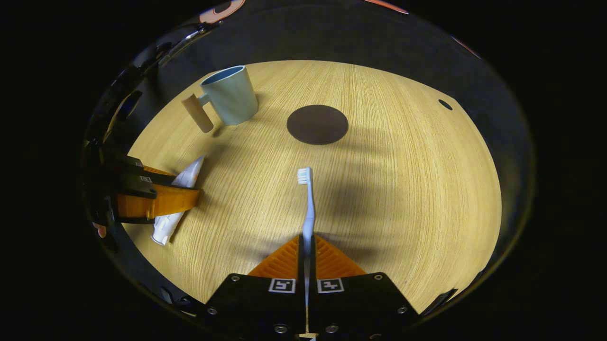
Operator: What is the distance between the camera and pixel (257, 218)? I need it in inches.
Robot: Around 6.2 in.
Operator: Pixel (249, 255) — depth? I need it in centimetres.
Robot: Around 13.8 cm.
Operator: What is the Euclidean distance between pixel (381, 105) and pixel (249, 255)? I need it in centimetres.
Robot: Around 35.3 cm.
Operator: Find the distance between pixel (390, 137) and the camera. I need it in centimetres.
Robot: Around 20.6 cm.
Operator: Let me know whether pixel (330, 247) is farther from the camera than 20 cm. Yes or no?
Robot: No.
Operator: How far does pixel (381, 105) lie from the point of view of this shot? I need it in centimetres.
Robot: Around 24.9 cm.
